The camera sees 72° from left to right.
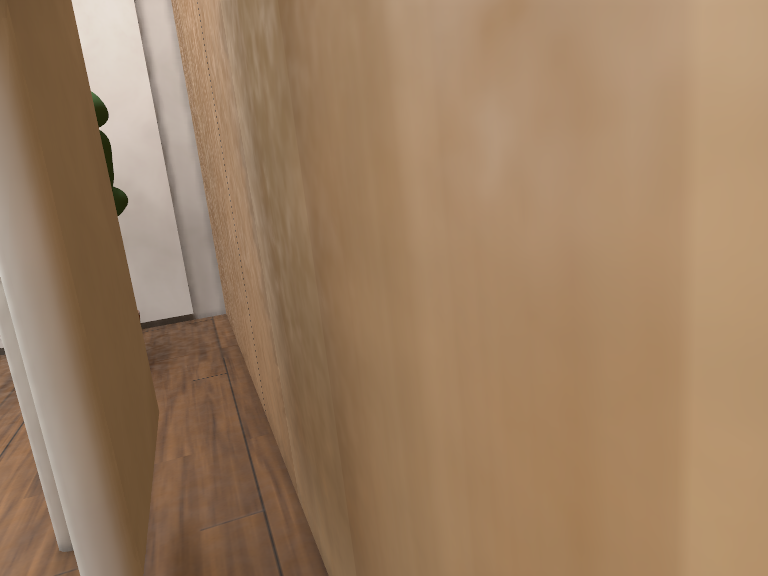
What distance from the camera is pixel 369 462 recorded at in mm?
540

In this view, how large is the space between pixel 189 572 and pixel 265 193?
2.448 feet

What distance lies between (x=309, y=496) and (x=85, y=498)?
545 mm

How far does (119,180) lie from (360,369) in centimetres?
271.2

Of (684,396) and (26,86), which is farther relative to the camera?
(26,86)

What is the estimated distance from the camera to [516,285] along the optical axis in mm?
236

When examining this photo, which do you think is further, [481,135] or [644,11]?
[481,135]

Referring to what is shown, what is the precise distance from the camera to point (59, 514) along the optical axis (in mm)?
1100

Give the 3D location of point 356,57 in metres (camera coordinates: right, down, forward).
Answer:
(-0.020, -0.164, 0.373)

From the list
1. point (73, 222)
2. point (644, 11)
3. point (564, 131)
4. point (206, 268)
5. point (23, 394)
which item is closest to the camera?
point (644, 11)

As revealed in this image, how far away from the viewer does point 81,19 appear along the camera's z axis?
2.586 metres

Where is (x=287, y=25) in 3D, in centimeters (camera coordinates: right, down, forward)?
(-10.0, -27.1, 54.2)

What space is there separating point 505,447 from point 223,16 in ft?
3.261

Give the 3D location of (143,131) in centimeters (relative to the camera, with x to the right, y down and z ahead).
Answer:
(-126.8, -82.5, 276.2)

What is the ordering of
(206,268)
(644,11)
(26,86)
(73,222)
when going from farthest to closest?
(206,268) → (73,222) → (26,86) → (644,11)

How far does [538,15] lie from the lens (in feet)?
0.630

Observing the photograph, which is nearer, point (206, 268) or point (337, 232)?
point (337, 232)

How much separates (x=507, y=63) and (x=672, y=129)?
3.38 inches

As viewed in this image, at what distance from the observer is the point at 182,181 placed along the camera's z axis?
2924 millimetres

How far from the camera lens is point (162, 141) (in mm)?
2856

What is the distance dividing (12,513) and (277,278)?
3.245ft

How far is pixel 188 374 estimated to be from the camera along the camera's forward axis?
7.022 feet

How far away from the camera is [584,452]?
0.211 metres
